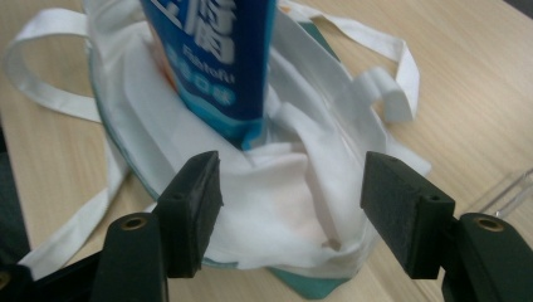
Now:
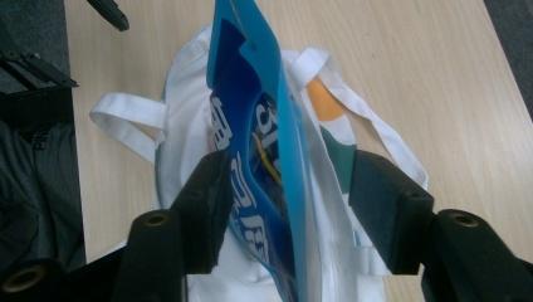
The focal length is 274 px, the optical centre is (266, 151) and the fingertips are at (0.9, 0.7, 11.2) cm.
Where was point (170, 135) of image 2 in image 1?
[103, 56]
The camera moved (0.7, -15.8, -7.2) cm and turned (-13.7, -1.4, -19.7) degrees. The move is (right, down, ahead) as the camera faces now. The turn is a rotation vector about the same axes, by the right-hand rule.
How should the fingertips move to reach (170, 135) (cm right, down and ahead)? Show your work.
Same point in image 1: (103, 56)
Lens distortion: small
Without the rotation = (103, 56) rotated by (13.7, 1.4, 19.7) degrees = (147, -81)
Disparity in y = -81 - 135 = -216 px
Pixels from centre = -81 - 151 = -232 px
Depth = (focal length * move down - pixels from centre * move ahead) / disparity = (274 * (-15.8) - (-232) * (-7.2)) / (-216) = (-4329.2 - 1670.4) / (-216) = -5999.6 / (-216) = 27.8 cm
Right of the camera = (x - centre x) * depth / focal length = (170 - 266) * 27.8 / 274 = -9.7 cm
Down from the camera = (y - centre y) * depth / focal length = (135 - 151) * 27.8 / 274 = -1.6 cm
Offset = (right, down, depth) - fingertips = (-9.7, -1.6, 27.8) - (0.9, 0.7, 11.2) = (-10.6, -2.3, 16.6) cm
Between the fingers? no
